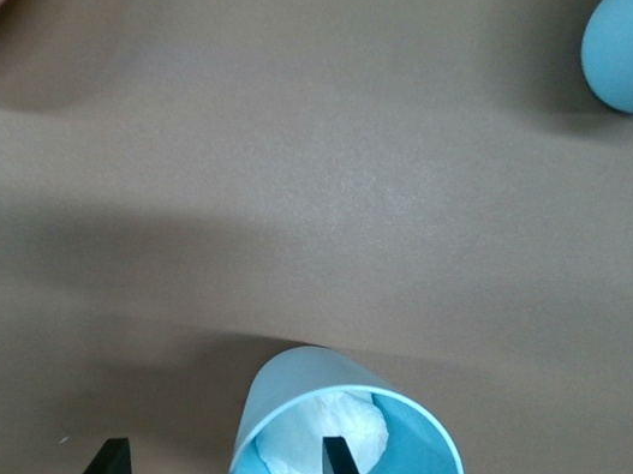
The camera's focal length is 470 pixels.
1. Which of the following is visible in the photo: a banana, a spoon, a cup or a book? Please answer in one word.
Cup
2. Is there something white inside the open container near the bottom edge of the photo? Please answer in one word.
Yes
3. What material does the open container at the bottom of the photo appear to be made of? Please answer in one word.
Plastic
4. Can you see if the point seen at (416, 463) is left of the fingertips?
No.
